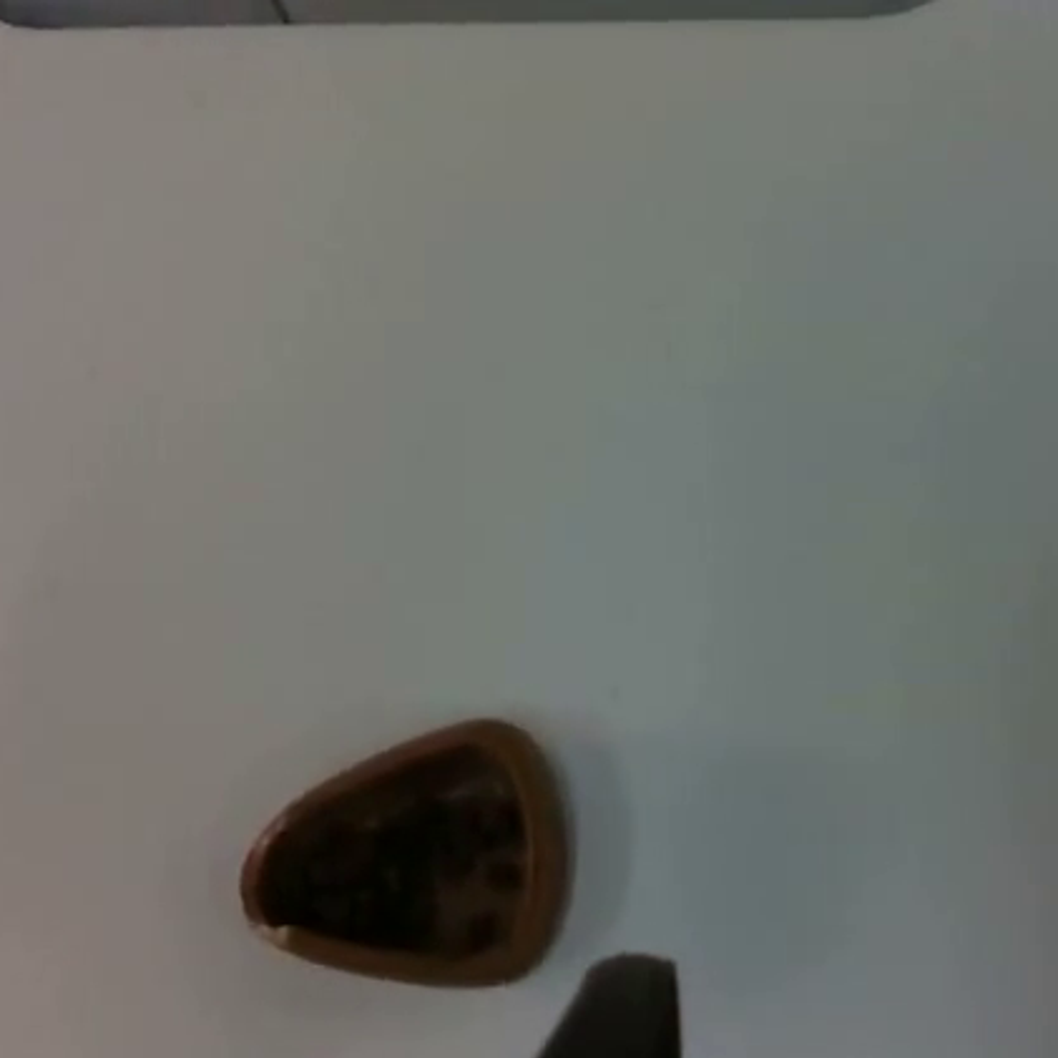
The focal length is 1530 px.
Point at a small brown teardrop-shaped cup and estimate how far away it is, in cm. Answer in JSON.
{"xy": [413, 868], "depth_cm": 44.8}
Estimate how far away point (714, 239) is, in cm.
51.6
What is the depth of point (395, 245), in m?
0.53
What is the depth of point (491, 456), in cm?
49.9
